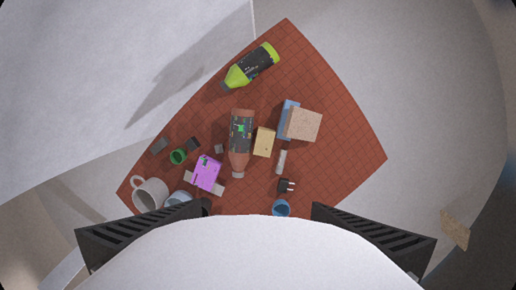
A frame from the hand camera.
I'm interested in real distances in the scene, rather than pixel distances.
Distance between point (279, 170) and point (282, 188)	1.9 in
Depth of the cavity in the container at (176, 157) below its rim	1.1 in
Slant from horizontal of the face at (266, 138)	0°
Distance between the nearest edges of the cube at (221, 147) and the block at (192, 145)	1.6 in
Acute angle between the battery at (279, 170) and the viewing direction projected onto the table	7°
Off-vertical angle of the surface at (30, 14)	0°
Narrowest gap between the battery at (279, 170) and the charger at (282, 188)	0.4 in
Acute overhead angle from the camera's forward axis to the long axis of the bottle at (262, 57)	48°
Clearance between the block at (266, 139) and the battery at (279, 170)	1.0 in
